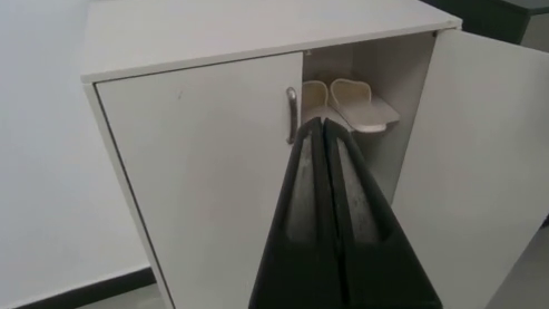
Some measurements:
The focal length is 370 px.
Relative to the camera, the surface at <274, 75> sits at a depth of 46.0 centimeters.
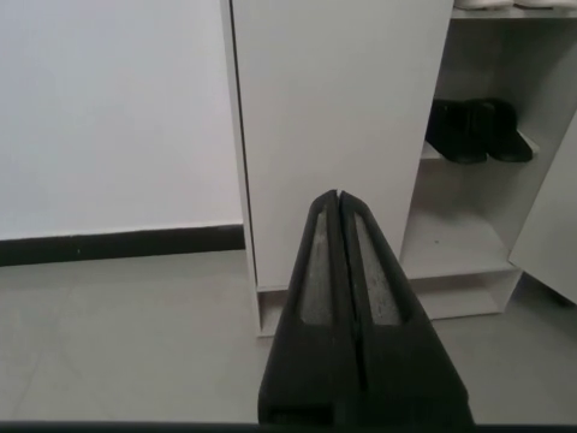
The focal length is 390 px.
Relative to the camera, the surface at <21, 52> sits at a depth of 62.5 centimeters.
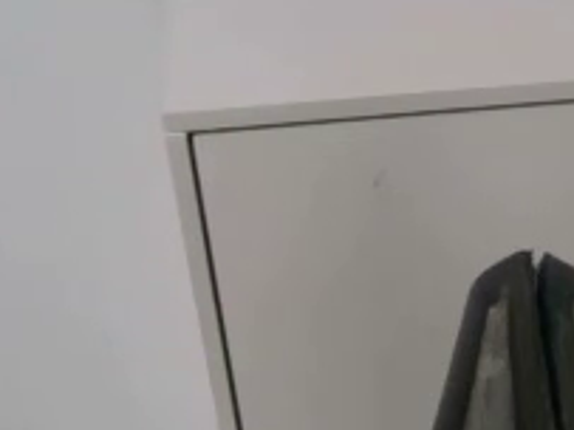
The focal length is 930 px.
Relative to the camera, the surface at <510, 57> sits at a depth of 45.3 centimeters.
